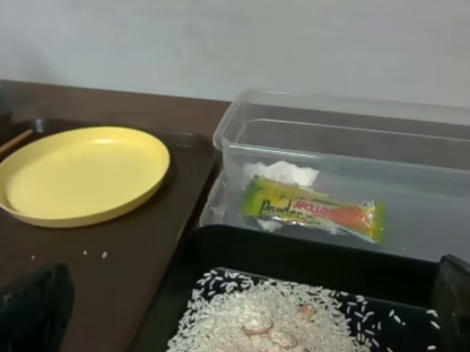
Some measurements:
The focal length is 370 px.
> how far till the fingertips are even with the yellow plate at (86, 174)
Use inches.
11.9 in ahead.
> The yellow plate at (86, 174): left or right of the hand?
Confirmed: left.
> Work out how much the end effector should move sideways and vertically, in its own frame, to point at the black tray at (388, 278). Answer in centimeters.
The sideways and vertical offset from the gripper's axis to the black tray at (388, 278) is 10.7 cm right and 12.7 cm down.
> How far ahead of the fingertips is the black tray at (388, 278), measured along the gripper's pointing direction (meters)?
Looks like 0.143 m.
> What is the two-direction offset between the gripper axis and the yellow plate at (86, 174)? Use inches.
The in-plane displacement from the gripper axis to the yellow plate at (86, 174) amounts to 7.3 in left and 4.8 in down.
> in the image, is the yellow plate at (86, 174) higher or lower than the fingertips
The yellow plate at (86, 174) is higher in the image.
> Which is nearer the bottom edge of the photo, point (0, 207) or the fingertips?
The fingertips are nearer the bottom of the photo than point (0, 207).
